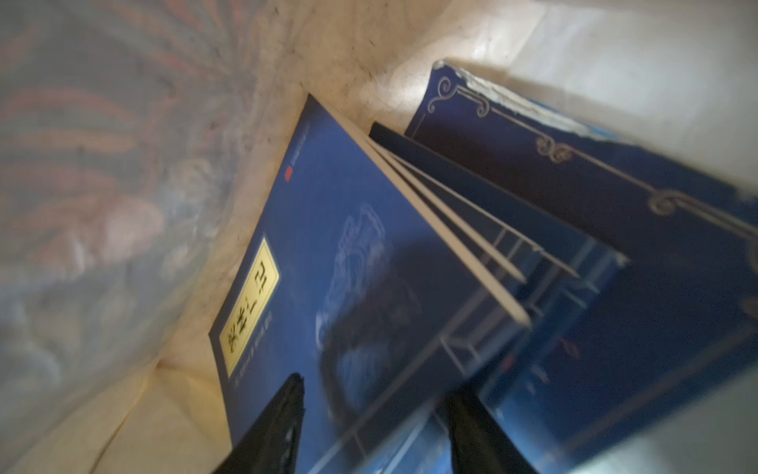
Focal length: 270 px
**Question:** Along the gripper's pointing direction, would the yellow title label located at (x=252, y=303) lie beyond a 0.03 metres advance?
**Answer:** Yep.

**Question:** With respect to the gripper, is the yellow title label located at (x=252, y=303) located on the left or on the right?
**Answer:** left

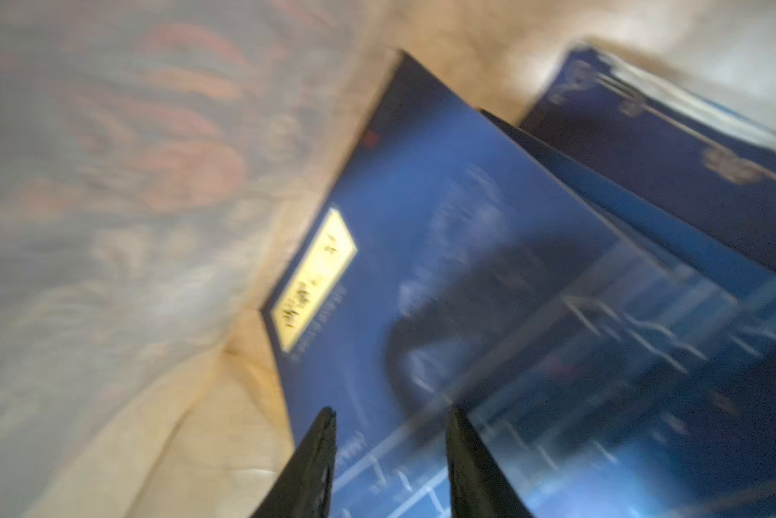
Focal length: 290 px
**Question:** Along the gripper's pointing direction, would the yellow-labelled book located at (x=452, y=250) lie beyond a 0.016 metres advance?
**Answer:** Yep.

**Question:** With respect to the gripper, is the yellow-labelled book located at (x=452, y=250) located on the left or on the right?
**Answer:** right

